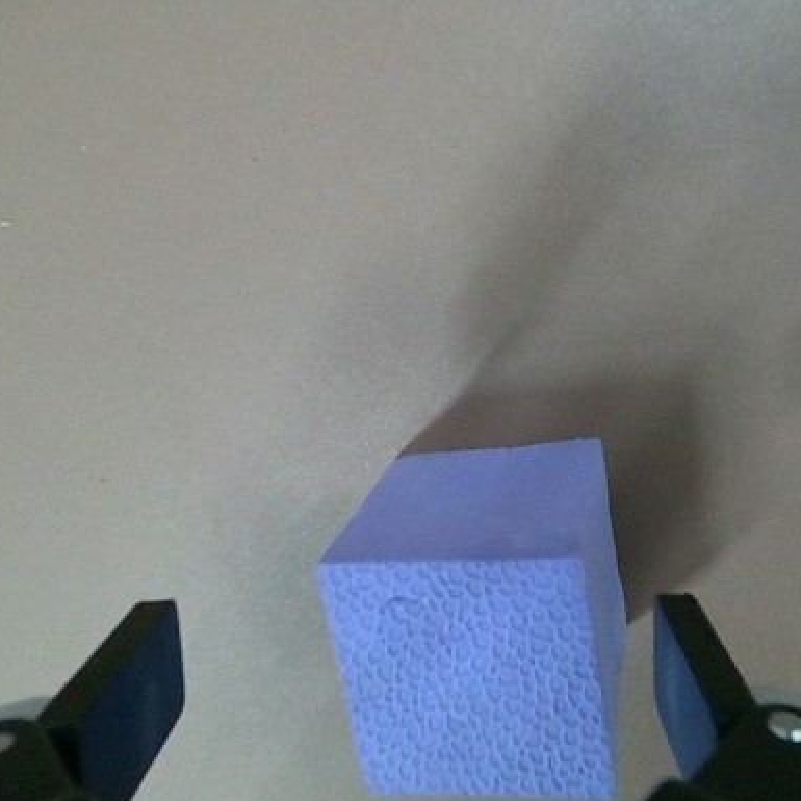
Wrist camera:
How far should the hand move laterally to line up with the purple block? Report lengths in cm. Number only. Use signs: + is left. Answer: -1.0
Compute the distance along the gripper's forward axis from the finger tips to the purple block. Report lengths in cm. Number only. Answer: 0.7
